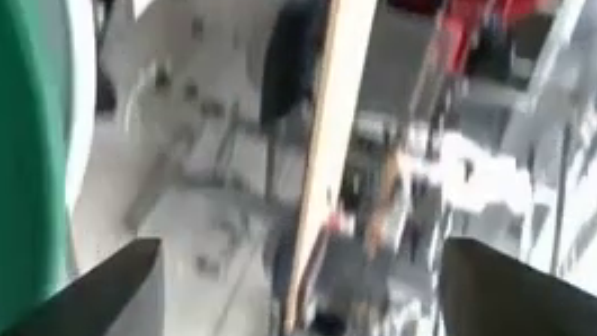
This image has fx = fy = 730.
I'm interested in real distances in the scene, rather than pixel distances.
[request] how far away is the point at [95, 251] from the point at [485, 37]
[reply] Roughly 275.1 cm in a straight line.
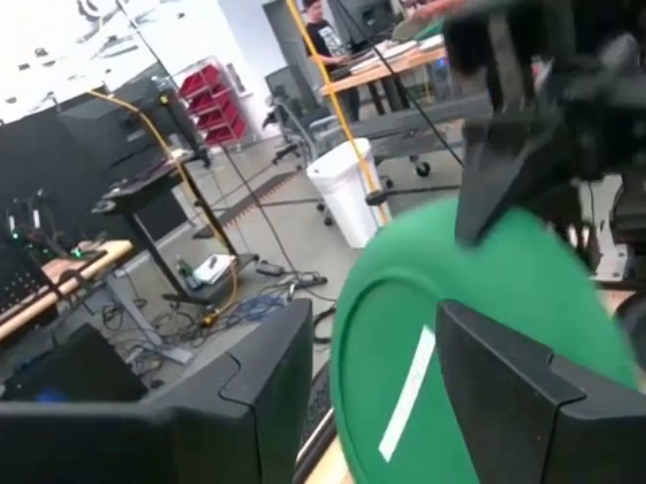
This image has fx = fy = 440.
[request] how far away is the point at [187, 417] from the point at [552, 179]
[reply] Roughly 24.1 cm in a straight line.
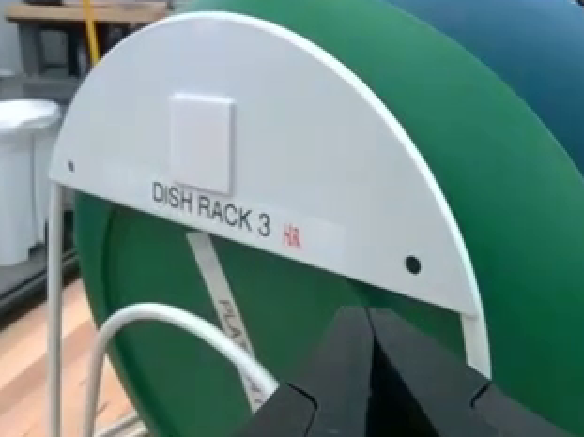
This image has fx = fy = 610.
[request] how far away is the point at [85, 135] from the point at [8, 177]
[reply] Roughly 274.1 cm in a straight line.
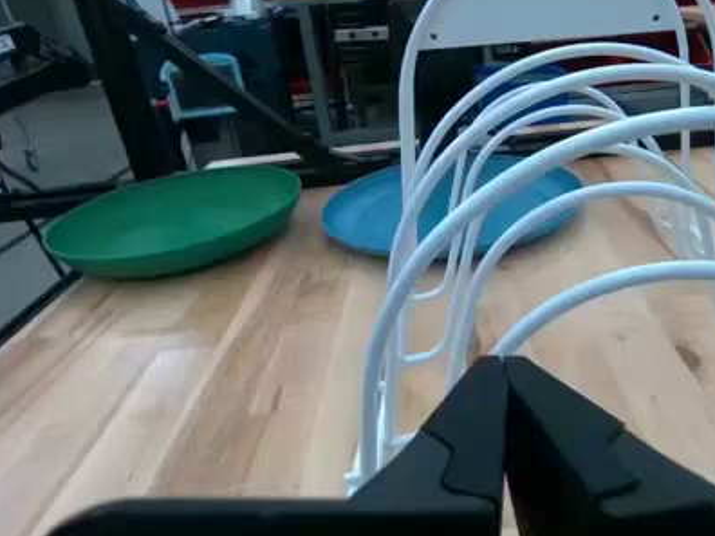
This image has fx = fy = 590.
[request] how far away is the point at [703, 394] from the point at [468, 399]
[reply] Roughly 28.9 cm in a straight line.
